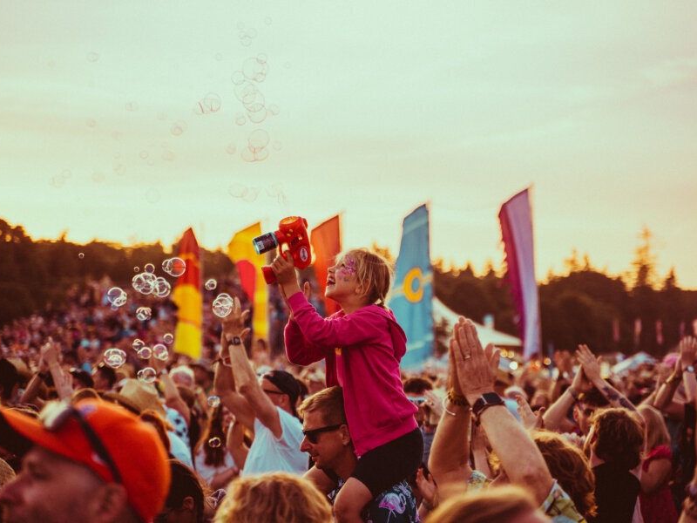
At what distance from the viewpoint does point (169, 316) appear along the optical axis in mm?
23470

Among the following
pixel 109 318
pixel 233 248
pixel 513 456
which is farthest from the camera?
pixel 109 318

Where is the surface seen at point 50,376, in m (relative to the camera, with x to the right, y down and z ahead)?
(-2.94, 1.13, 8.03)

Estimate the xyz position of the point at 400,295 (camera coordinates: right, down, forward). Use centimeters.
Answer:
(82, 53, 1289)

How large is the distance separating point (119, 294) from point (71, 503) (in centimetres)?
665

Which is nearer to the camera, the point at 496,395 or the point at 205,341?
the point at 496,395

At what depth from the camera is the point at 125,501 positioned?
199cm

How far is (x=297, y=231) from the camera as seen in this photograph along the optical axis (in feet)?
13.0

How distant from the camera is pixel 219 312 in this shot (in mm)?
5542

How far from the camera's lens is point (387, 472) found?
142 inches

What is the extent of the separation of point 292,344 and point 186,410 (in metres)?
4.09

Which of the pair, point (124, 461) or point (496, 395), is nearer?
point (124, 461)

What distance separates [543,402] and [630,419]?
4.70 metres

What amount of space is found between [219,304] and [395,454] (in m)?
2.26

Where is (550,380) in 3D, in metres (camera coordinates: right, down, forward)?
(3.92, 2.31, 15.79)

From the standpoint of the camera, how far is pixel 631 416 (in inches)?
180

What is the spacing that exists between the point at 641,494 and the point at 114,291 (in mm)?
5471

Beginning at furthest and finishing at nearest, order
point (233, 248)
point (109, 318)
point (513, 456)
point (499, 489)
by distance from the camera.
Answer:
1. point (109, 318)
2. point (233, 248)
3. point (513, 456)
4. point (499, 489)

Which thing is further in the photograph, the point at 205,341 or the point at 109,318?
the point at 205,341

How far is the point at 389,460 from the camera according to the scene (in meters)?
3.62

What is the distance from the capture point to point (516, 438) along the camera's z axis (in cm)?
264

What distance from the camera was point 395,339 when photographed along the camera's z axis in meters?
3.95

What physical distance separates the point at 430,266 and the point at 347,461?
29.7ft
